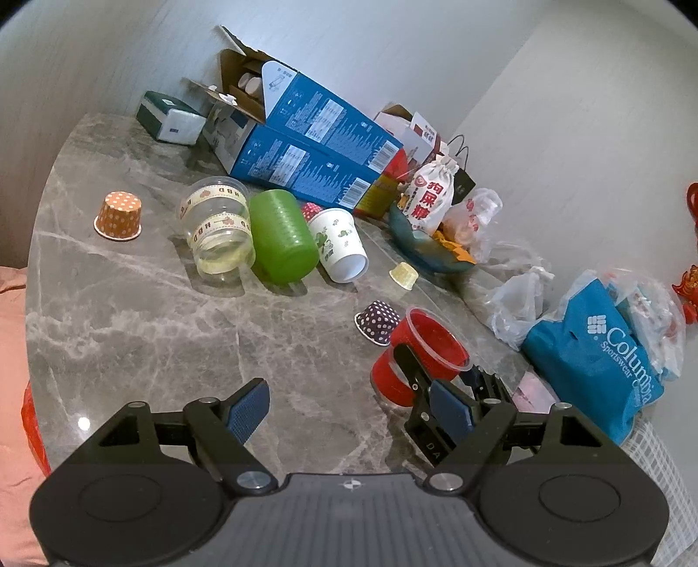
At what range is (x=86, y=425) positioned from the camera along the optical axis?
0.380ft

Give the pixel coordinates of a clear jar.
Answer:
(216, 231)

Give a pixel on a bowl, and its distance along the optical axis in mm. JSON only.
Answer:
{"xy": [425, 251], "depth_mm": 646}

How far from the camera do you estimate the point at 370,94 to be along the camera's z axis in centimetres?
74.9

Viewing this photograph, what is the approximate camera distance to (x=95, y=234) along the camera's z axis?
207mm

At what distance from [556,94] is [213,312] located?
126.3cm

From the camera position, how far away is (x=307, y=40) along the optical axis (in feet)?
1.76

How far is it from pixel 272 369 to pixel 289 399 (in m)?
0.03

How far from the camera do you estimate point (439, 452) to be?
20.4 cm

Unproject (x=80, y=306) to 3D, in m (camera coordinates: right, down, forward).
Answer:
(-0.174, -0.002, 0.157)

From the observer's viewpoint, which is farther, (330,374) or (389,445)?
(330,374)

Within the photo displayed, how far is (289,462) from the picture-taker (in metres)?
0.18

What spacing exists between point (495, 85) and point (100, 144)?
1258 millimetres

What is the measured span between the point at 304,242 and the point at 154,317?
15.5 centimetres

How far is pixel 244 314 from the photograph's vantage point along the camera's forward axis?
0.839 ft

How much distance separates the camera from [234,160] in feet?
1.49

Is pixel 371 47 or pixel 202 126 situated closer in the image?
pixel 202 126

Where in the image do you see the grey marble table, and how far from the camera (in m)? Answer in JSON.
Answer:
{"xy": [153, 331], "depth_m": 0.187}

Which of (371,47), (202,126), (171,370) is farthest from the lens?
(371,47)

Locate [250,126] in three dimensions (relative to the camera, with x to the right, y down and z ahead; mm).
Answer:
(-150, -280, 426)
